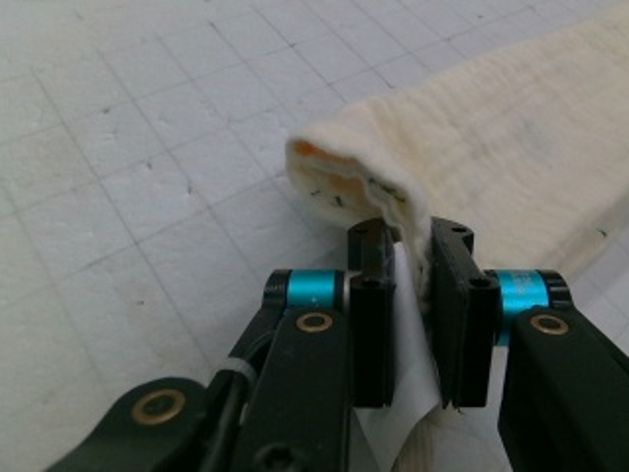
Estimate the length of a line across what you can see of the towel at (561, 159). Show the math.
Physical size ≈ 7.6 cm
Edge pixels: (518, 44), (596, 252)
Size in the image = √((596 - 518)² + (252 - 44)²) = 222 px
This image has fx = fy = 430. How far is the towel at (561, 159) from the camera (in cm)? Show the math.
Distance = focal length · physical size / size in the image = 430 · 7.6 / 222 = 14.7 cm
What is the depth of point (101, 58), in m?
0.140
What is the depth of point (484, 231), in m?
0.122
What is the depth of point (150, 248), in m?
0.109
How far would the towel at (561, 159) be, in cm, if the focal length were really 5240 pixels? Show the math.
Distance = focal length · physical size / size in the image = 5240 · 7.6 / 222 = 179.4 cm
